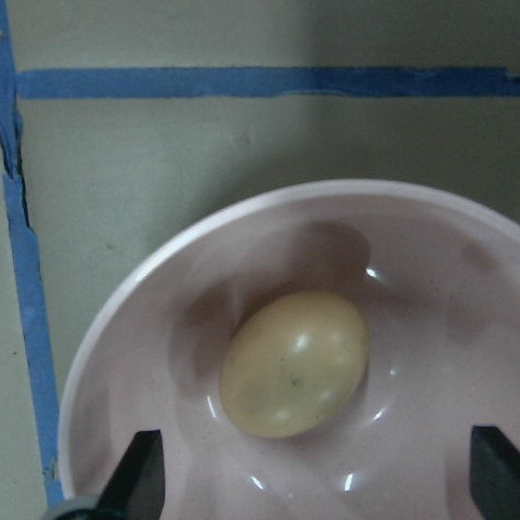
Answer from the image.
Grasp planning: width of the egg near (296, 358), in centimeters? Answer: 5.8
